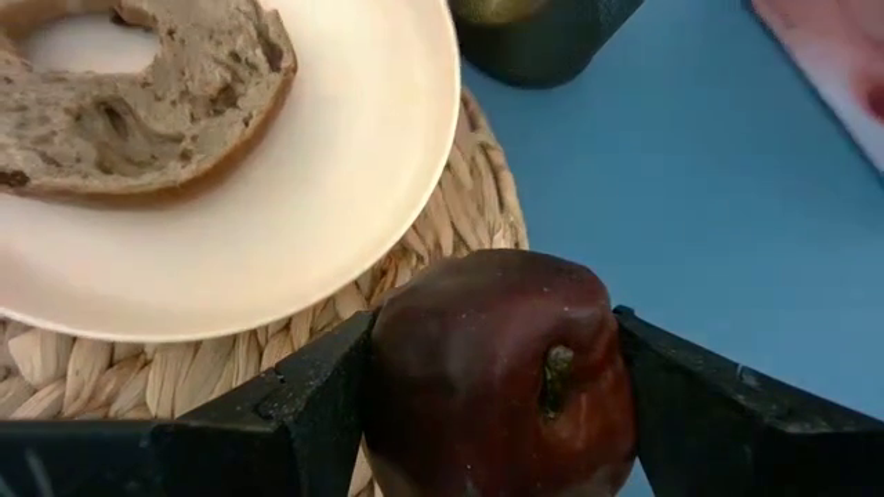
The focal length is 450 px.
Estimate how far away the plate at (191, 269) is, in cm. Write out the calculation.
Physical span: about 15.5 cm
Edge pixels: (51, 329), (453, 34)
Span in pixels = sqrt((453 - 51)^2 + (329 - 34)^2) = 499 px
Depth = focal length * physical span / span in pixels = 450 * 15.5 / 499 = 14.0 cm
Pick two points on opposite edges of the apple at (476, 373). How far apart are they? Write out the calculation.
Physical span: about 5.1 cm
Edge pixels: (368, 373), (626, 373)
Span in pixels = 626 - 368 = 258 px
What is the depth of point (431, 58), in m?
0.162
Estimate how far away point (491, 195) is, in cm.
18.3
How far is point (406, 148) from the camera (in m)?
0.161
